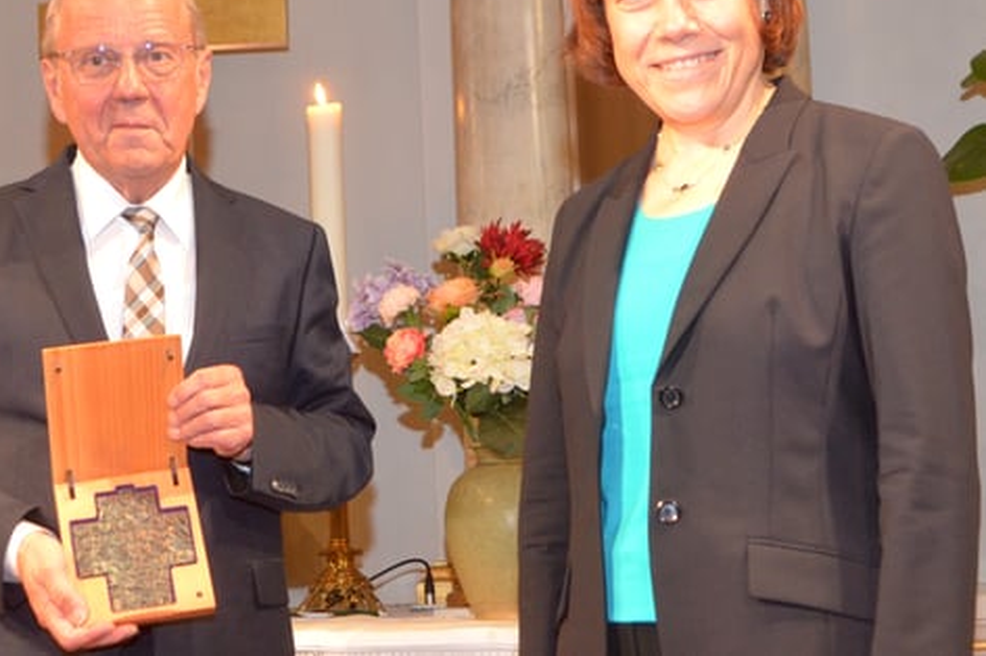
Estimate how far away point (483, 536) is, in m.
3.865
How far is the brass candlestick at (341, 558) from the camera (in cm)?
412.1
